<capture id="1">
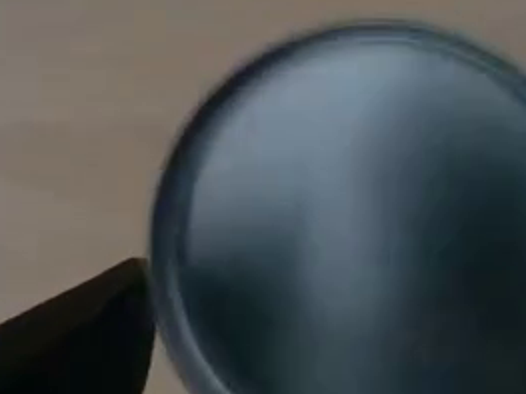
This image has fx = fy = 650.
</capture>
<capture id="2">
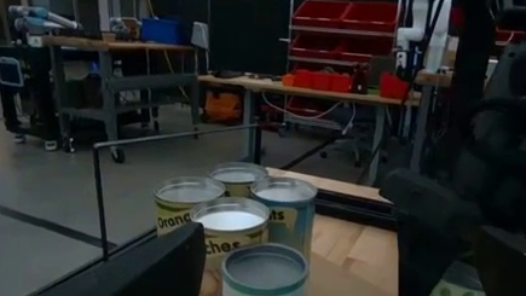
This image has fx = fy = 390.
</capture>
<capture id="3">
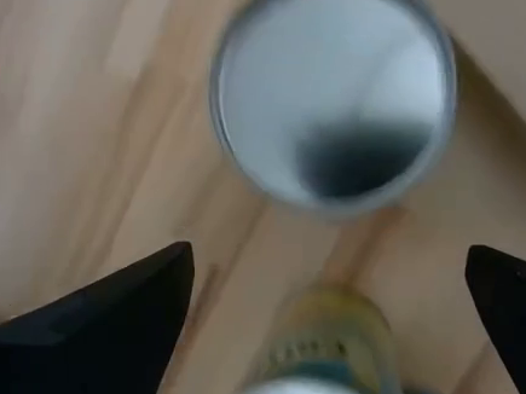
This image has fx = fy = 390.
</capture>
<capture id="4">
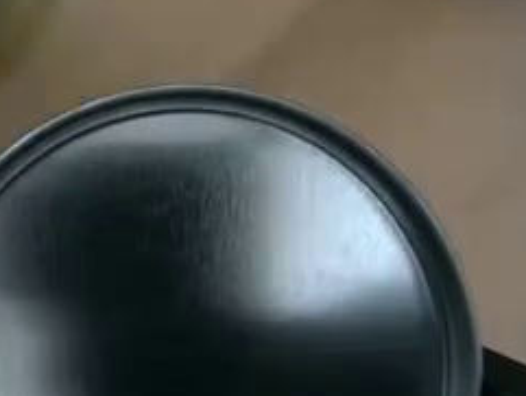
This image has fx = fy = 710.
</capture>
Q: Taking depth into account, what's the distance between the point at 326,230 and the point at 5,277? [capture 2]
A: That's roughly 191.4 cm.
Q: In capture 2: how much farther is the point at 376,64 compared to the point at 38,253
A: Just about 94.2 cm.
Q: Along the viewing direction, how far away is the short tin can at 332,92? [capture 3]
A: Close to 10.4 cm.
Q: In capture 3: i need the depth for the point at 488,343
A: The camera is 19.1 cm from the point at 488,343.
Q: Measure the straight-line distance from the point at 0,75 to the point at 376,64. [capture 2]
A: Straight line: 335.9 cm.
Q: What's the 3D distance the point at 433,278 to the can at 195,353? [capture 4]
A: Around 2.7 cm.
